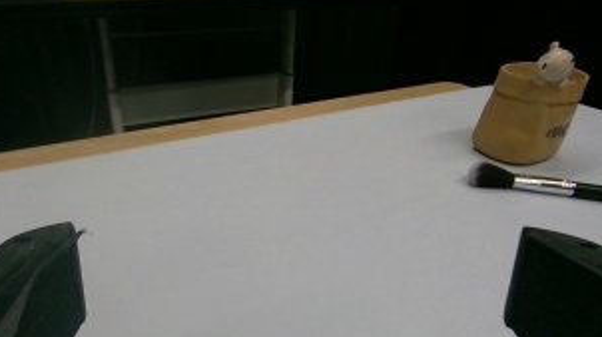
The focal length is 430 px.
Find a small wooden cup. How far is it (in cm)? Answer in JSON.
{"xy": [529, 112], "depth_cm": 37.5}
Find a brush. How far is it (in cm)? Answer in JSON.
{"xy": [487, 174], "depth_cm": 35.7}
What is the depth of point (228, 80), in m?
1.815
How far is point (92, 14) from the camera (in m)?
0.993
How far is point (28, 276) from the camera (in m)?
0.070
